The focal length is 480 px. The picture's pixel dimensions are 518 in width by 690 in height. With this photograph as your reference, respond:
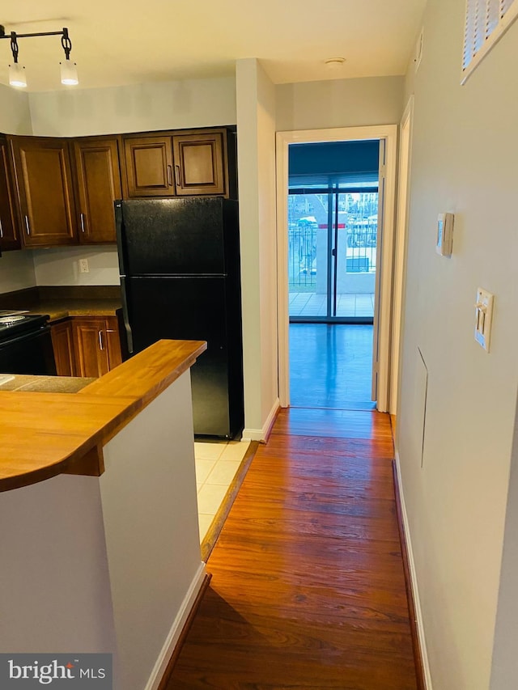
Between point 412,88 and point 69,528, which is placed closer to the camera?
point 69,528

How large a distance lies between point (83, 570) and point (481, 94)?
58.4 inches

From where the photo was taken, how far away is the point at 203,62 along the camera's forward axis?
3.01 metres

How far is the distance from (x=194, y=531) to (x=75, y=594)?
76cm

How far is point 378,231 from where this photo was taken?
3.66 meters

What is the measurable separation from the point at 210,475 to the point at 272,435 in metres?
0.69

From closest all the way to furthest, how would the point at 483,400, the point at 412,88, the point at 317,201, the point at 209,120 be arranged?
the point at 483,400 < the point at 412,88 < the point at 209,120 < the point at 317,201

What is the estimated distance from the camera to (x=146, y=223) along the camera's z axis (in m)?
3.14

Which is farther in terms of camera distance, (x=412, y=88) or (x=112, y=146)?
(x=112, y=146)

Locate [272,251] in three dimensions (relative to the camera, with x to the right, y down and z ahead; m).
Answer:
(0.10, -0.70, 3.57)

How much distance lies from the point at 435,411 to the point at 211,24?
7.11 feet

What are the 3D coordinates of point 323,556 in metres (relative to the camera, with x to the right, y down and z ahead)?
(0.30, 0.98, 2.23)

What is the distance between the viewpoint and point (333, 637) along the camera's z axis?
1.80 metres

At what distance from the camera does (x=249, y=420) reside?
11.2 feet

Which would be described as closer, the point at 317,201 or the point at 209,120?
the point at 209,120

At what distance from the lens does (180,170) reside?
3402 mm

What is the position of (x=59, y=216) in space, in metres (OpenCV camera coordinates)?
(-1.50, -0.97, 3.60)

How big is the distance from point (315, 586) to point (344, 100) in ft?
10.2

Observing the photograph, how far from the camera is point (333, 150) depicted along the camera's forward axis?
6.93m

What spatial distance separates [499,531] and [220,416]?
8.58ft

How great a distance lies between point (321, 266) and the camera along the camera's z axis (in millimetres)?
7664

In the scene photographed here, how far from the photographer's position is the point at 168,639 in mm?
1658

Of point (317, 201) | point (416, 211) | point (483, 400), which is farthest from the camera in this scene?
point (317, 201)
